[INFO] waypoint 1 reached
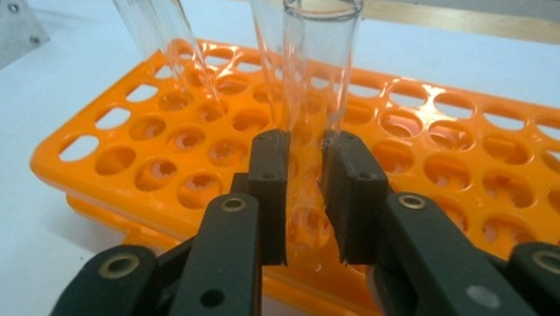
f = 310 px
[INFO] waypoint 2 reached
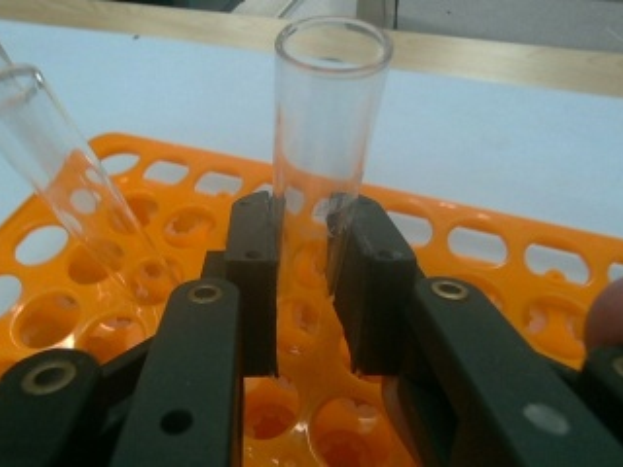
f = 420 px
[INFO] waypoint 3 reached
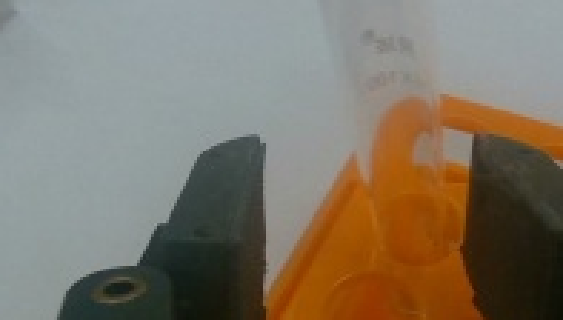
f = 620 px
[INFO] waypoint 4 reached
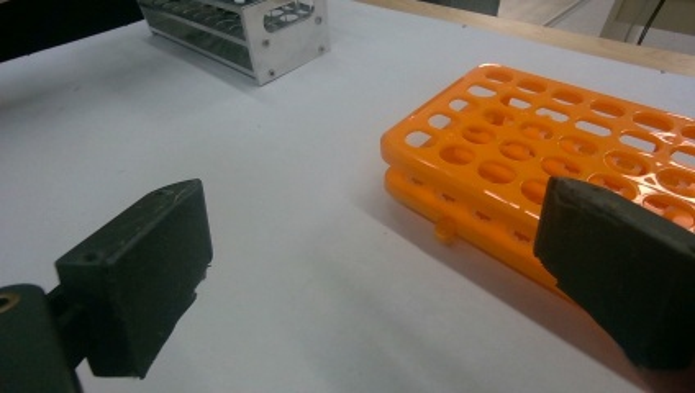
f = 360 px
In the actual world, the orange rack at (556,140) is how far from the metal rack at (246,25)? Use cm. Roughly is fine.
Roughly 27 centimeters
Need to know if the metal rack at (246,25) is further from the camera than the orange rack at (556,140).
Yep
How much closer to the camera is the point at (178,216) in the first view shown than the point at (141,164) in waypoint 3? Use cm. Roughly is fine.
10 centimeters
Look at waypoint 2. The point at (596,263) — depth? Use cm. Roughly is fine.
Roughly 13 centimeters
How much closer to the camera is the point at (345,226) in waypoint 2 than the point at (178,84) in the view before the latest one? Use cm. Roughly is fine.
15 centimeters
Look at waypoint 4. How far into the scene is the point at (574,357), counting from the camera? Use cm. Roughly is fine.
Roughly 16 centimeters
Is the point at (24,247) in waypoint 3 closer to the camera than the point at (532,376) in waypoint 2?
Nope
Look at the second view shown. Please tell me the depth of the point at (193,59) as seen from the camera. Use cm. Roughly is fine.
Roughly 31 centimeters
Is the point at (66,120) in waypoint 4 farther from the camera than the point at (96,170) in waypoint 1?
Yep
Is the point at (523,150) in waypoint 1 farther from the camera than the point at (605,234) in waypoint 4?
Yep
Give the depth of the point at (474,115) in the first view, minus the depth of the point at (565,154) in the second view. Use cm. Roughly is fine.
-9 centimeters
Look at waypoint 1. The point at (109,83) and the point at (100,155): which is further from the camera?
The point at (109,83)
